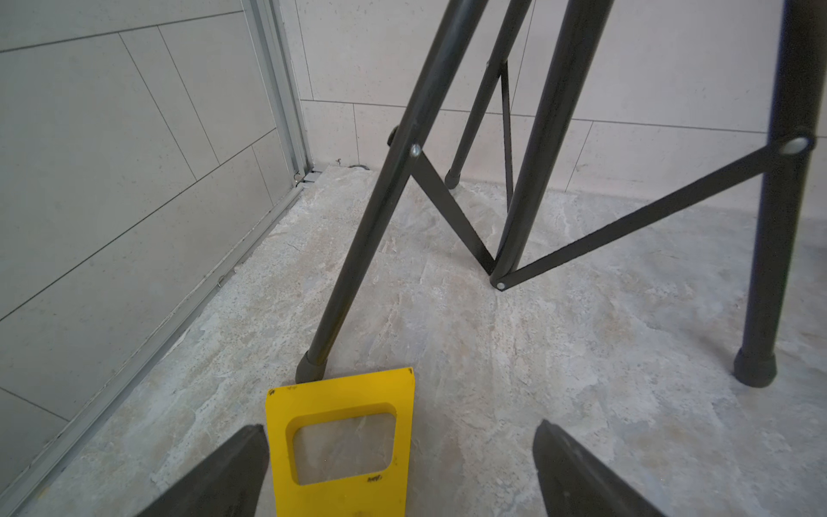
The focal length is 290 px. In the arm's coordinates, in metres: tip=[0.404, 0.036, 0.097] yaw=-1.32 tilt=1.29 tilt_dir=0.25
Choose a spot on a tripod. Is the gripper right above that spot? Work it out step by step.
Tripod: at (561, 87)
Where the gripper would land: (404, 493)
Error right in the image ~ 0.083 m
Error up in the image ~ 0.134 m
Image right, in the arm's axes = (cos(yaw), sin(yaw)) = (cos(-1.32), sin(-1.32)) = (0.248, -0.969)
Image up, in the arm's axes = (-sin(yaw), cos(yaw)) = (0.969, 0.248)
Move = error right * image right + error up * image up = 0.083 * (0.248, -0.969) + 0.134 * (0.969, 0.248) = (0.150, -0.047) m
Goal = tip + move = (0.404, 0.036) + (0.150, -0.047) = (0.554, -0.011) m
Distance to move = sqrt(0.150**2 + (-0.047)**2) = 0.157 m
Lined up (within 0.02 m)? 0.157 >= 0.02, so no
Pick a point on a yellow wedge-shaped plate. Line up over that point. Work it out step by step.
Yellow wedge-shaped plate: at (325, 401)
Where the gripper would land: (404, 493)
Error right in the image ~ -0.048 m
Error up in the image ~ 0.044 m
Image right, in the arm's axes = (cos(yaw), sin(yaw)) = (cos(-1.32), sin(-1.32)) = (0.248, -0.969)
Image up, in the arm's axes = (-sin(yaw), cos(yaw)) = (0.969, 0.248)
Move = error right * image right + error up * image up = -0.048 * (0.248, -0.969) + 0.044 * (0.969, 0.248) = (0.031, 0.057) m
Goal = tip + move = (0.404, 0.036) + (0.031, 0.057) = (0.435, 0.093) m
Distance to move = sqrt(0.031**2 + 0.057**2) = 0.065 m
Lined up before the move (within 0.02 m)? 0.065 >= 0.02, so no
